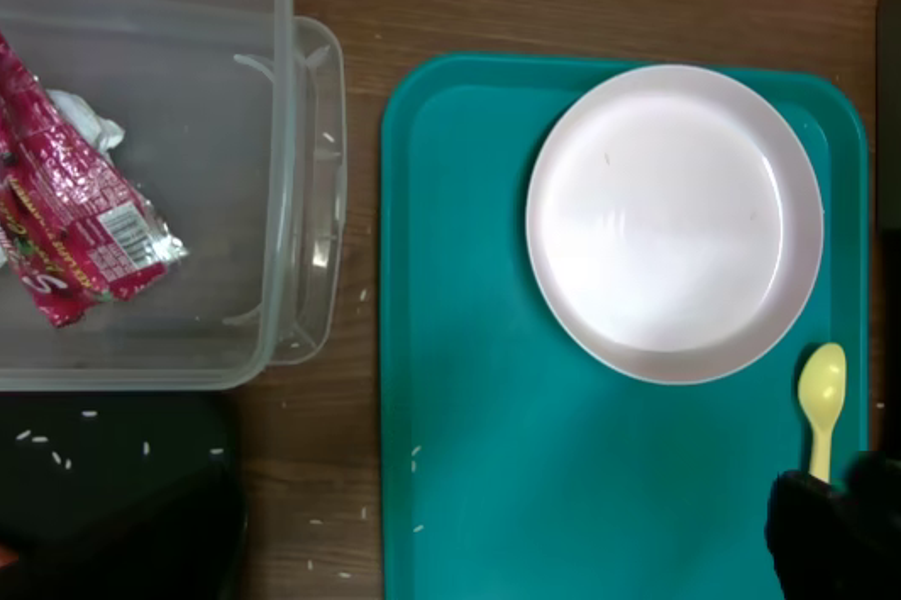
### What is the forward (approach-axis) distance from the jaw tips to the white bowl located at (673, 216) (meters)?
0.256 m

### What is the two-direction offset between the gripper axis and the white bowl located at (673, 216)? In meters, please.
Right 0.102 m and down 0.032 m

